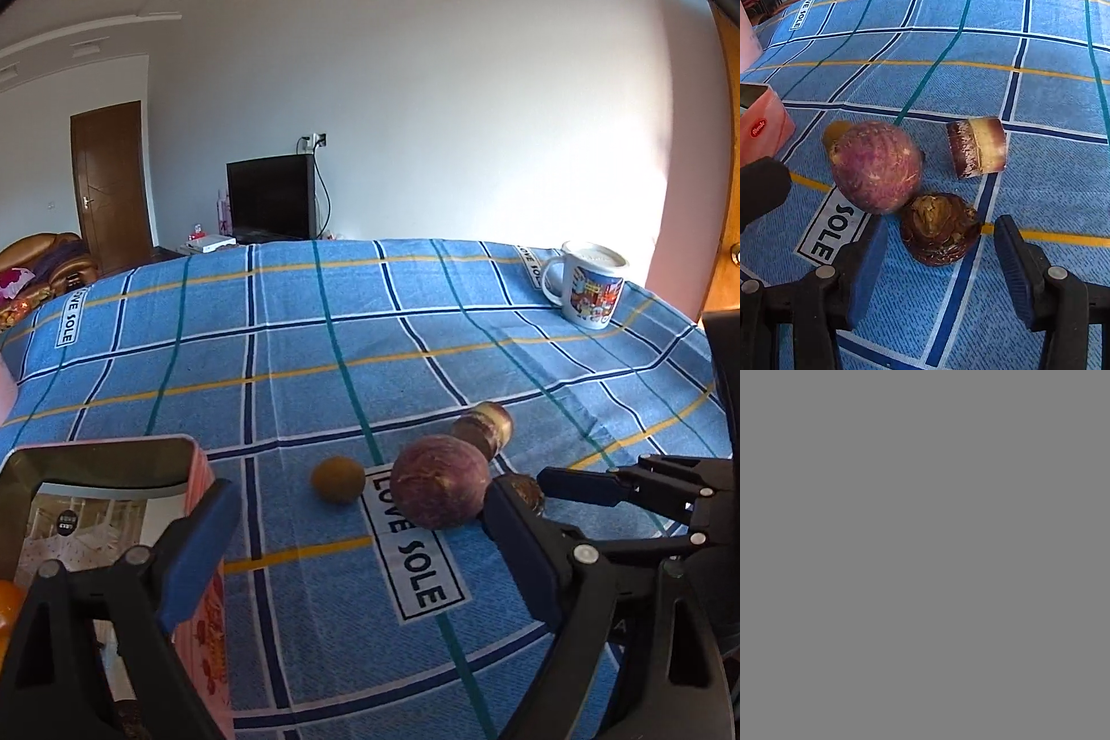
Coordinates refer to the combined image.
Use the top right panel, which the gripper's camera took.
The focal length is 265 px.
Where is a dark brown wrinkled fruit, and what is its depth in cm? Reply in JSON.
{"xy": [939, 228], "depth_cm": 11.3}
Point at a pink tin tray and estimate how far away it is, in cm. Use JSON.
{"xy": [763, 123], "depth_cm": 17.4}
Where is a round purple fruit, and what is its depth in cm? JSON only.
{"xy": [875, 166], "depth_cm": 11.6}
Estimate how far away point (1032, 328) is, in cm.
6.3
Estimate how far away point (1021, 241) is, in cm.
9.3
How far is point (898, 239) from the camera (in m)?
0.134
